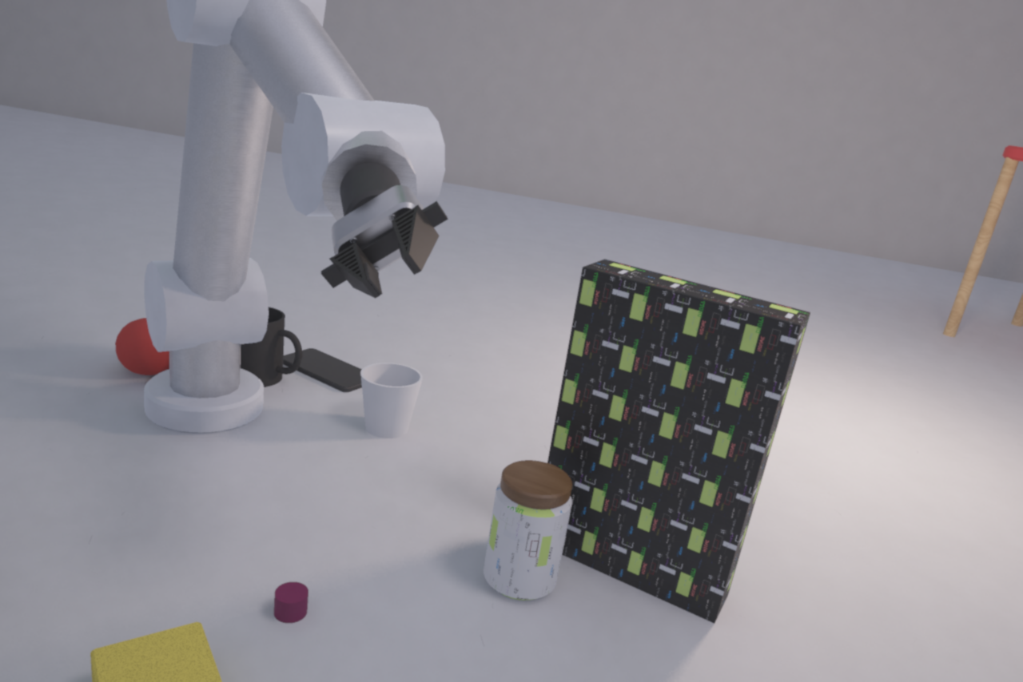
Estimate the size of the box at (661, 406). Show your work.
Physical size ≈ 30.4 cm
Edge pixels: (612, 577), (698, 283)
Size in the image = sqrt((698 - 612)^2 + (577 - 283)^2) = 306 px
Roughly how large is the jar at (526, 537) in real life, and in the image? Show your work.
Physical size ≈ 12.8 cm
Edge pixels: (516, 599), (539, 460)
Size in the image = sqrt((539 - 516)^2 + (599 - 460)^2) = 141 px
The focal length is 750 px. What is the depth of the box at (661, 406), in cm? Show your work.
Depth = focal length * physical size / size in the image = 750 * 30.4 / 306 = 74.5 cm
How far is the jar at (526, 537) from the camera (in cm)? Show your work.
Depth = focal length * physical size / size in the image = 750 * 12.8 / 141 = 68.1 cm
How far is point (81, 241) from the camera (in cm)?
156.4
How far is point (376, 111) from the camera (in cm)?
66.6
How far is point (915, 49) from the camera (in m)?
2.57
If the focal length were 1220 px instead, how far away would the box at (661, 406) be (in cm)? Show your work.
Depth = focal length * physical size / size in the image = 1220 * 30.4 / 306 = 121.2 cm
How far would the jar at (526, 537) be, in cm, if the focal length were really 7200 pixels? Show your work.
Depth = focal length * physical size / size in the image = 7200 * 12.8 / 141 = 653.6 cm
